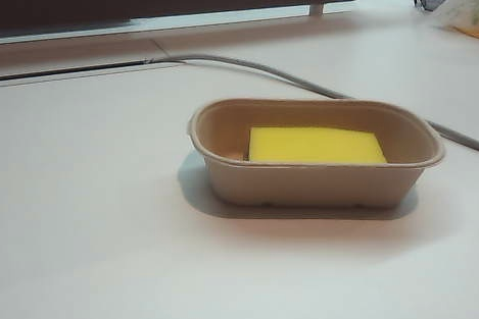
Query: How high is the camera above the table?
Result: The camera is at 21.0cm.
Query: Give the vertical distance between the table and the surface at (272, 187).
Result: It's 2.7cm up.
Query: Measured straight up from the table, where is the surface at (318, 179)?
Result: Its height is 3.6cm.
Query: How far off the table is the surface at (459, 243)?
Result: Its height is 0.0cm.
